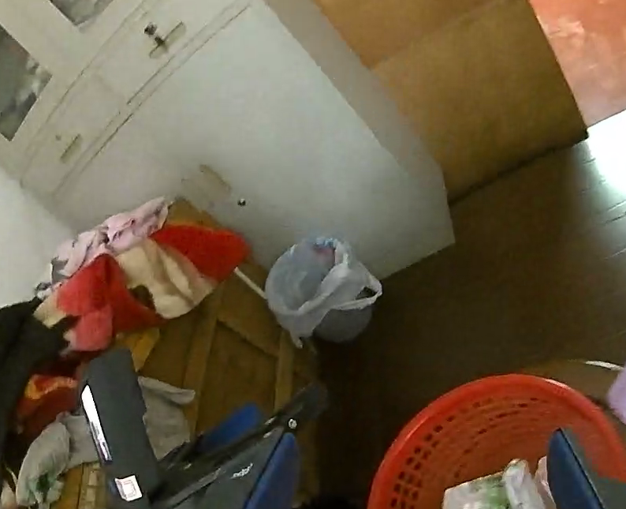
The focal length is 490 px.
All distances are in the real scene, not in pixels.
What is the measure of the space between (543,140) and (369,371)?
38.61 inches

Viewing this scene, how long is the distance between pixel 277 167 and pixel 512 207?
68.2 centimetres

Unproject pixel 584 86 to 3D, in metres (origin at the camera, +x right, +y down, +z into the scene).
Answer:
(1.062, -0.729, 1.682)

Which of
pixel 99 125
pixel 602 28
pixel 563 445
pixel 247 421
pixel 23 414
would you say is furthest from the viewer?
pixel 602 28

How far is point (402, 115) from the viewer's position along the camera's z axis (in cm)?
150.3

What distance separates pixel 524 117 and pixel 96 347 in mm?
1402

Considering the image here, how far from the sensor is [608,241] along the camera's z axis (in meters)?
1.04

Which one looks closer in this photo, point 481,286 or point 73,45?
point 73,45

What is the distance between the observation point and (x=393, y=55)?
54.45 inches

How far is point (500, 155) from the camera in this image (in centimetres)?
156.1

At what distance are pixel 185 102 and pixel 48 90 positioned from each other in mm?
390

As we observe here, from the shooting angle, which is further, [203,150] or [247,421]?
[203,150]

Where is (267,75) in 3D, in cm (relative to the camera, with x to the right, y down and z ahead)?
(-11.8, -40.8, 106.1)

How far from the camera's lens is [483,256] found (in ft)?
4.19

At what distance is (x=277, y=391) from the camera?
47.03 inches

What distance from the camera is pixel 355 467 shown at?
110.2cm

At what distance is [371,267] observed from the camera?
143.9 centimetres

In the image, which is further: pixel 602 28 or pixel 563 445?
pixel 602 28

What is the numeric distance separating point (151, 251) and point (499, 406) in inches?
32.09

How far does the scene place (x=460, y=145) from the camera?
5.082 ft

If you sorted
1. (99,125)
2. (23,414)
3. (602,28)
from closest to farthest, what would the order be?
(23,414)
(99,125)
(602,28)

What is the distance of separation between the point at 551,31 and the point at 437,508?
99.34 inches

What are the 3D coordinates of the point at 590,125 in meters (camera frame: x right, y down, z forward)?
(0.958, -0.496, 1.491)
